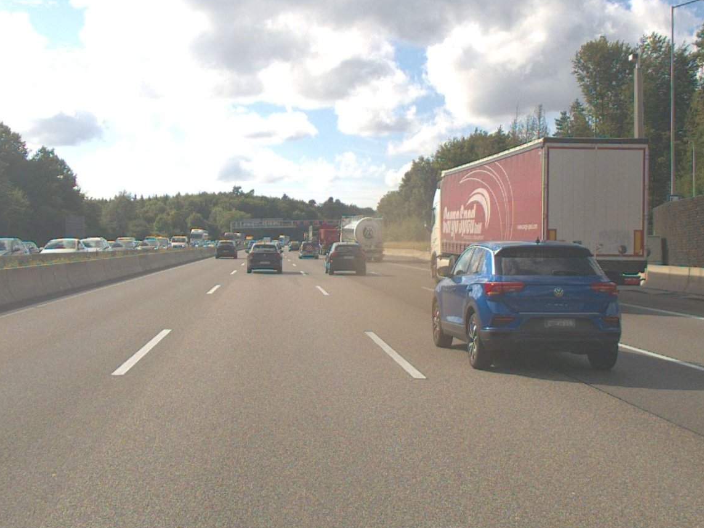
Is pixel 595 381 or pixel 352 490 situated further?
pixel 595 381

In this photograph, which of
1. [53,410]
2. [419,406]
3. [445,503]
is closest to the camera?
[445,503]

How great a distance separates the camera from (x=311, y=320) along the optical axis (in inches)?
770

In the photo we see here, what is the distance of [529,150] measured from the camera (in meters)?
25.5

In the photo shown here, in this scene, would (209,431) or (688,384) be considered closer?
(209,431)

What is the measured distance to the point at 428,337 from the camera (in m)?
16.5

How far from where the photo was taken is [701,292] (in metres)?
30.5

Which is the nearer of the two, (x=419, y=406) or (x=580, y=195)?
(x=419, y=406)

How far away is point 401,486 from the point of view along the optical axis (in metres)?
6.40

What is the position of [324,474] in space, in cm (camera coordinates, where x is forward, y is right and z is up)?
(668, -18, -134)

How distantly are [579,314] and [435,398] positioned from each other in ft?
6.33

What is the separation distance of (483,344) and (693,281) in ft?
69.1

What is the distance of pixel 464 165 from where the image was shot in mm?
33546

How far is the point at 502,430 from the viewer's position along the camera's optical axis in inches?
326

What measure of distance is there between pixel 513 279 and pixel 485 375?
1132 millimetres

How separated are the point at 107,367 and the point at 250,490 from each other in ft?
20.5

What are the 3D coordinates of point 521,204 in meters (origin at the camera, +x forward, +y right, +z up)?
(26.39, 4.44, 1.49)

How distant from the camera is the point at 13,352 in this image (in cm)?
1342

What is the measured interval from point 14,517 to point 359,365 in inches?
289

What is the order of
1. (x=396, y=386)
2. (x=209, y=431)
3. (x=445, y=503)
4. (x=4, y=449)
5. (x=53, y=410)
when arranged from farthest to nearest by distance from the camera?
(x=396, y=386), (x=53, y=410), (x=209, y=431), (x=4, y=449), (x=445, y=503)

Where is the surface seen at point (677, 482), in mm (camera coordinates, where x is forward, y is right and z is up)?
(6597, 2096, -1343)

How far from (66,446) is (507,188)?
21.8m

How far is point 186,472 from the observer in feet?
21.8
